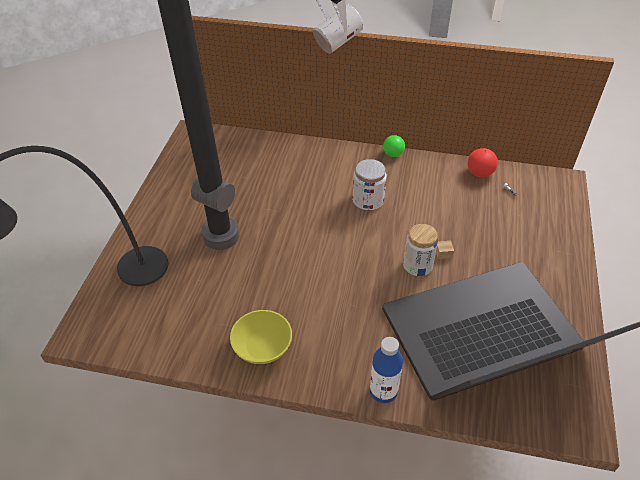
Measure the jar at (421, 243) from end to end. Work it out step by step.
True size ≈ 11.7 cm
Endpoints: (415, 275), (425, 224)
Size in pixels = sqrt((425 - 415)^2 + (275 - 224)^2) = 52 px
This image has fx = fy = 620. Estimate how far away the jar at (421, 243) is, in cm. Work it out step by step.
Distance = focal length * true size / size in pixels = 620 * 11.7 / 52 = 139.5 cm
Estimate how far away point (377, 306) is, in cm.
132.2
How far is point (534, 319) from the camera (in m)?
1.28
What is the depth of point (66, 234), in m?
2.31
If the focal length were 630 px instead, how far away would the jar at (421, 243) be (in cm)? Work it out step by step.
Distance = focal length * true size / size in pixels = 630 * 11.7 / 52 = 141.8 cm
